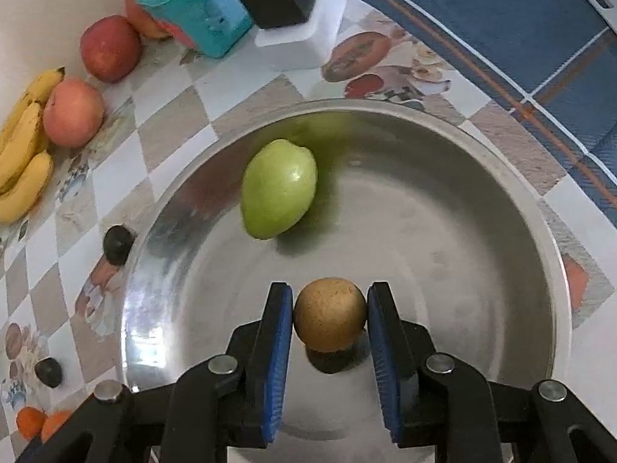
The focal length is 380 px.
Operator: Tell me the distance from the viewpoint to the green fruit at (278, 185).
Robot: 18.8 centimeters
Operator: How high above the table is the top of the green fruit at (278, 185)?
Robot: 3.4 centimeters
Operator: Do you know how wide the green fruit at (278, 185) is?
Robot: 3.9 centimeters
